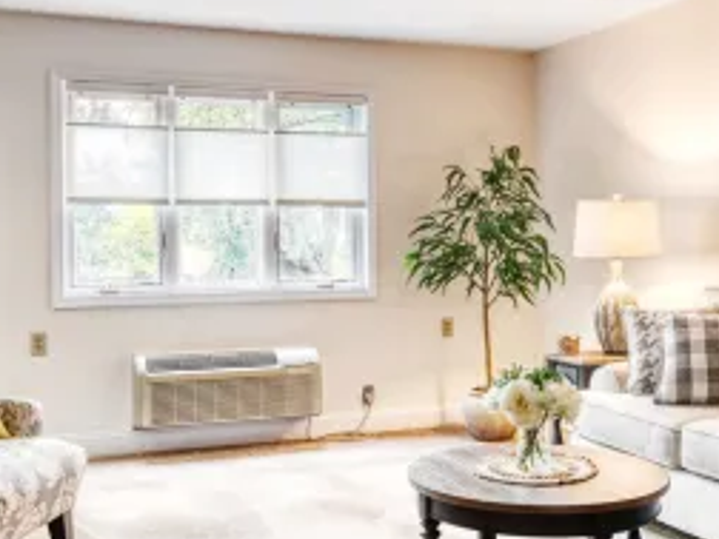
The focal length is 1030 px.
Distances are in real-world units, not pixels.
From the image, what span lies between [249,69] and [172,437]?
2124 millimetres

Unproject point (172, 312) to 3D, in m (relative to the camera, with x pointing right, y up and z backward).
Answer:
(-1.03, -0.23, -5.77)

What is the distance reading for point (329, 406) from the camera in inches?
241

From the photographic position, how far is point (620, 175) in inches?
227

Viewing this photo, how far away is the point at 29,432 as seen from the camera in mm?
3651

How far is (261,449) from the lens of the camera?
5.75m

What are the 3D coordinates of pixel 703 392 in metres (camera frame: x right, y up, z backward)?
(1.33, -0.47, -3.96)

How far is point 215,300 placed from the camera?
5847mm

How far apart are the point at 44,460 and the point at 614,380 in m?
2.40

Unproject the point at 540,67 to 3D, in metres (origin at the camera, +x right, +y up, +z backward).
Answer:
(1.16, 1.30, -6.55)

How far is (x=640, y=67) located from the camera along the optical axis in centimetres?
556

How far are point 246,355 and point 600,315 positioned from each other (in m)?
1.97

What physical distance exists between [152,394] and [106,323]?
0.46 m

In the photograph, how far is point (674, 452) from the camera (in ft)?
12.3

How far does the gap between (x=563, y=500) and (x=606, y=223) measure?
2.60m

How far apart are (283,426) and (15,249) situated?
176cm

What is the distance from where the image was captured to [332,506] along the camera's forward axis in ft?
14.7

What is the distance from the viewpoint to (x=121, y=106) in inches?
227
